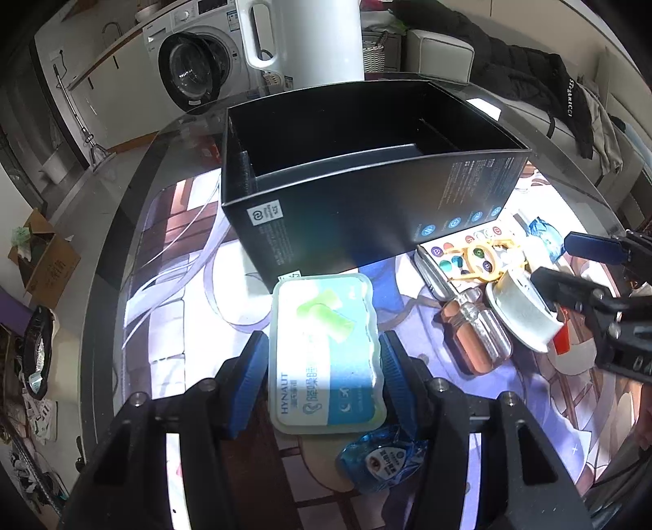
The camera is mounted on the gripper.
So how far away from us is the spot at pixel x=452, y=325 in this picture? 11.6 centimetres
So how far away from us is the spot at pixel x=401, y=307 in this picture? 13.7 centimetres
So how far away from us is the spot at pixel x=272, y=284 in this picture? 13.5 centimetres
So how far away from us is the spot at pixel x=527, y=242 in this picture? 15.0 centimetres
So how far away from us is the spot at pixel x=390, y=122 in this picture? 18.8 centimetres
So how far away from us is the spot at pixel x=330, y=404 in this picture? 9.5 centimetres
